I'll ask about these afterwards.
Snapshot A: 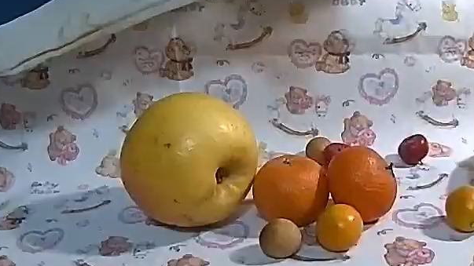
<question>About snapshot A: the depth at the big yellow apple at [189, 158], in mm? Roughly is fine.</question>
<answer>278 mm</answer>
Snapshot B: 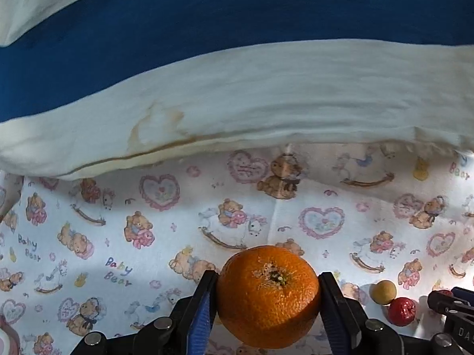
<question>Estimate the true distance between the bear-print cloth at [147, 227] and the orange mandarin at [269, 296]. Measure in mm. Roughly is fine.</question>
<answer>146 mm</answer>
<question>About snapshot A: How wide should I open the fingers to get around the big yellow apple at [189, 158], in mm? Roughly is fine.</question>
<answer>84 mm</answer>
